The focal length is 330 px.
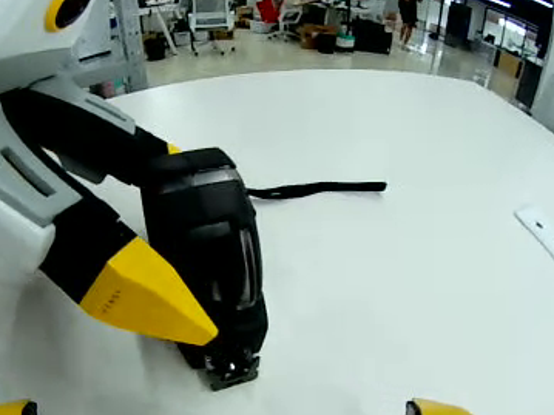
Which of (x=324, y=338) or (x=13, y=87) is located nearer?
(x=13, y=87)

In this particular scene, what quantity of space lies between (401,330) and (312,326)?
54mm

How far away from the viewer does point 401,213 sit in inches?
10.15

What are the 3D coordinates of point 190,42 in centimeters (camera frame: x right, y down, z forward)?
(-105.9, -227.9, 392.7)

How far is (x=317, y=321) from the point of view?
0.173m

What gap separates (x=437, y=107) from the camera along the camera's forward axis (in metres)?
0.515

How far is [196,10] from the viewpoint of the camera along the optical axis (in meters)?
3.208

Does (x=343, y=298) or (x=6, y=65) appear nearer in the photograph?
(x=6, y=65)

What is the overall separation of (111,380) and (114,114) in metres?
0.142

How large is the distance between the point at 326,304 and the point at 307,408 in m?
0.063

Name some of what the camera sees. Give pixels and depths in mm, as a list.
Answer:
- thin blade hook (232, 371): 131 mm

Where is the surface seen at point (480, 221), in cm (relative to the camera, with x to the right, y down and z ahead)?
(19.3, 0.5, 26.4)

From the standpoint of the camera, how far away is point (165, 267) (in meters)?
0.103

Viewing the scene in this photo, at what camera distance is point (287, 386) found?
141mm

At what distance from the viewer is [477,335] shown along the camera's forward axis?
170 millimetres

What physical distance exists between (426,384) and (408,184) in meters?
0.193

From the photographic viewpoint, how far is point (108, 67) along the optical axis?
0.786 metres

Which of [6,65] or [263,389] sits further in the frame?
[263,389]
